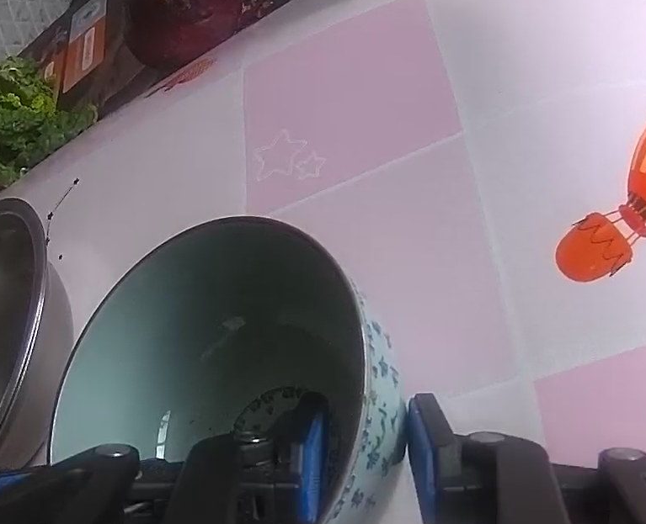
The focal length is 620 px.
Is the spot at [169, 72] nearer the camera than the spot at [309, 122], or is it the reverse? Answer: the spot at [309, 122]
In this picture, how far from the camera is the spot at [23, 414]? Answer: 0.241 m
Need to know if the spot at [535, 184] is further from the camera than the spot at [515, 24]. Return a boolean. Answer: false
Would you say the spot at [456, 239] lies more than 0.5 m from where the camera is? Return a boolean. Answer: false
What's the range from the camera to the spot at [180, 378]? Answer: 0.195 m
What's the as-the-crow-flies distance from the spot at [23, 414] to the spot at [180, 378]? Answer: 0.098 m
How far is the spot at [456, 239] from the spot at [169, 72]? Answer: 0.317 m
